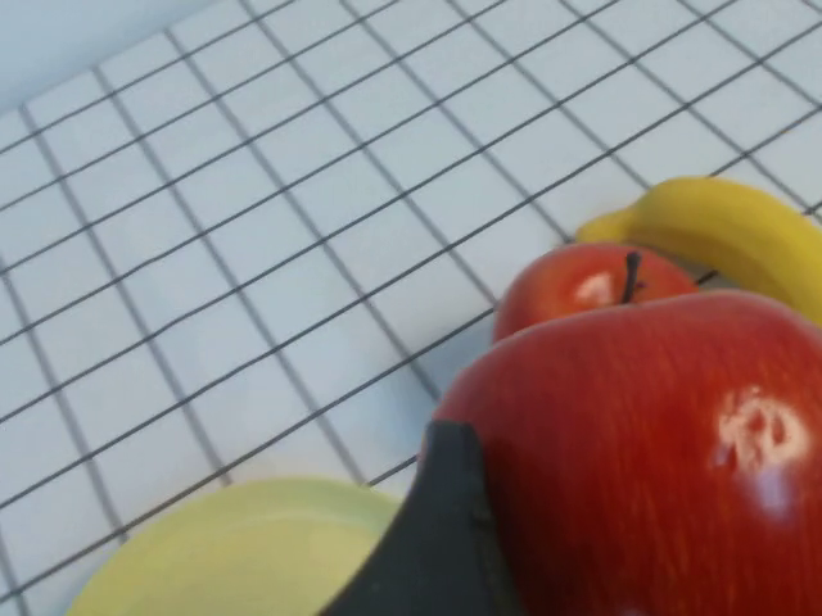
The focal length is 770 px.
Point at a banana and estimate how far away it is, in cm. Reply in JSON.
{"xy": [726, 225], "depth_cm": 31.7}
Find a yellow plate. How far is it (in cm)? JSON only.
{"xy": [261, 548], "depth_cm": 32.1}
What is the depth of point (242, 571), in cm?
31.8
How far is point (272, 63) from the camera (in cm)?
46.4
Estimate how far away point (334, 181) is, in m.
0.41
